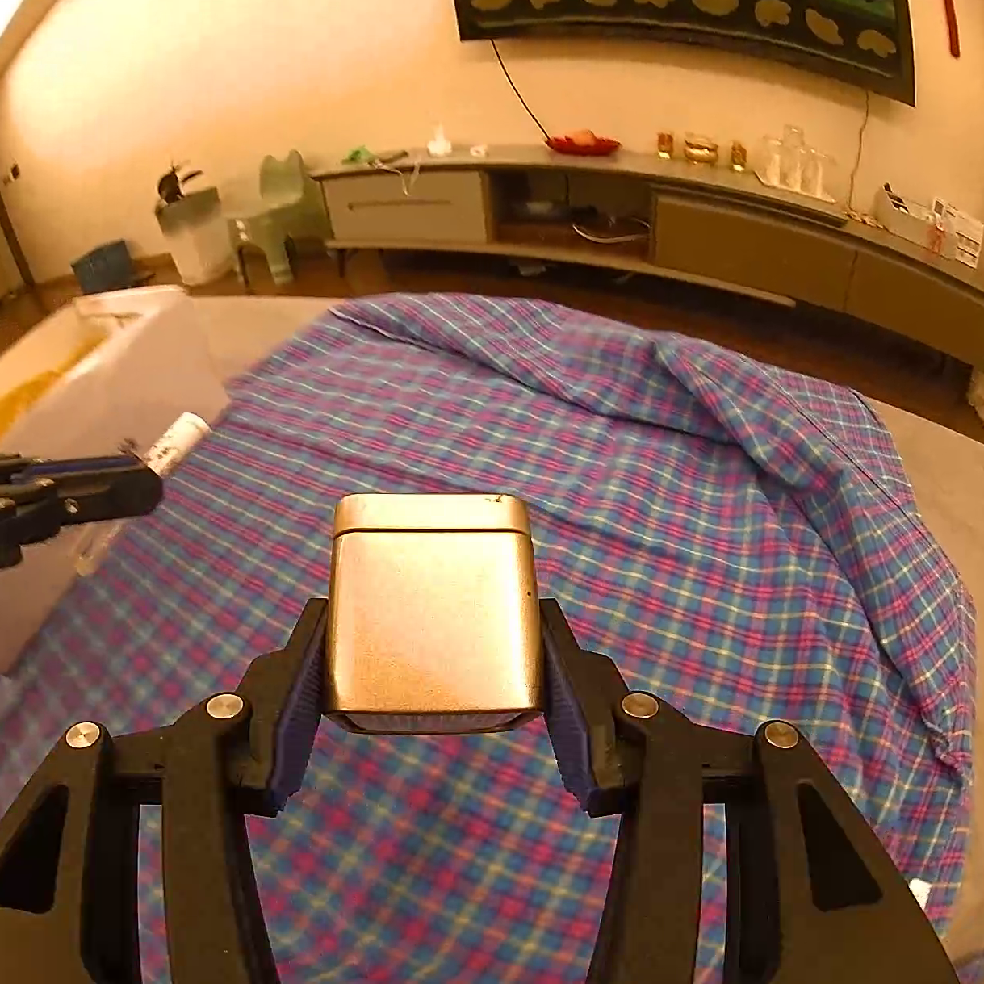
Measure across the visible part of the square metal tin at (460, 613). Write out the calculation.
Physical size ≈ 4.4 cm
Edge pixels: (328, 613), (538, 613)
Size in the image = 538 - 328 = 210 px
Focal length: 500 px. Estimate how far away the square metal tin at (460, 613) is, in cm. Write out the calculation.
Distance from the camera = focal length × physical size / size in the image = 500 × 4.4 / 210 = 10.5 cm
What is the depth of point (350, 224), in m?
1.543
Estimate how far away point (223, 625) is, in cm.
25.6
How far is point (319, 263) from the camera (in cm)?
195.7
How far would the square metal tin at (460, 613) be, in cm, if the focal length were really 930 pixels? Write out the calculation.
Distance from the camera = focal length × physical size / size in the image = 930 × 4.4 / 210 = 19.5 cm
